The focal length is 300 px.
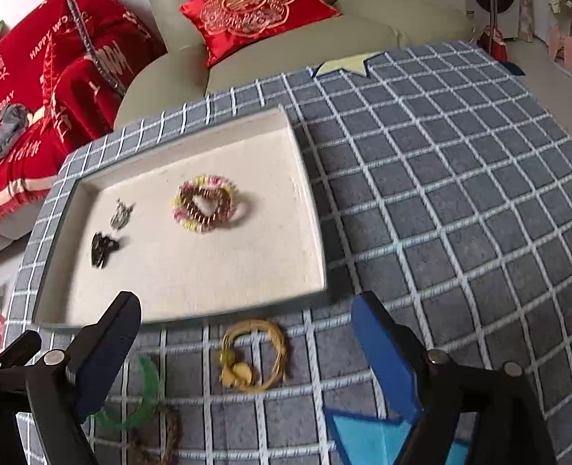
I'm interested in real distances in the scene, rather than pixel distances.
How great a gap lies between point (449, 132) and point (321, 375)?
0.258m

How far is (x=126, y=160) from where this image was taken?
1.050ft

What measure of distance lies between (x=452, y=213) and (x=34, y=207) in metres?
1.371

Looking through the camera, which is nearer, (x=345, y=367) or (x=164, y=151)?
(x=345, y=367)

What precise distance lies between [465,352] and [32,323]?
37.6cm

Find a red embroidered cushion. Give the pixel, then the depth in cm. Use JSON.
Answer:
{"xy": [253, 5], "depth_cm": 68.7}

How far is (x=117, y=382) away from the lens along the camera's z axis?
203 mm

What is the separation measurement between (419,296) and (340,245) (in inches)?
2.92

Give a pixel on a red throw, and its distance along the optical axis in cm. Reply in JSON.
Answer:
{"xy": [24, 78], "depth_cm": 93.9}

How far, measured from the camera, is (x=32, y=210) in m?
0.937

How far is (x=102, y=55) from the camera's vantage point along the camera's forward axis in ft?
2.577

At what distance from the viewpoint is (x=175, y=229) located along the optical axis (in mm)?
274

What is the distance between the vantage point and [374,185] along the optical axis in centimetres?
25.4

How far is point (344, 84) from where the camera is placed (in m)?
0.349

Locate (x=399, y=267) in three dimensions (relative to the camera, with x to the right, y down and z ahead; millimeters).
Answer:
(84, 26, 210)

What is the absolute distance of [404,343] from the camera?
0.082m

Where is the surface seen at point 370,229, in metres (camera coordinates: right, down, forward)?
(0.067, -0.002, 0.233)

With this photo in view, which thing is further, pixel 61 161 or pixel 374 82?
pixel 61 161

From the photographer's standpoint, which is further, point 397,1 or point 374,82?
point 397,1
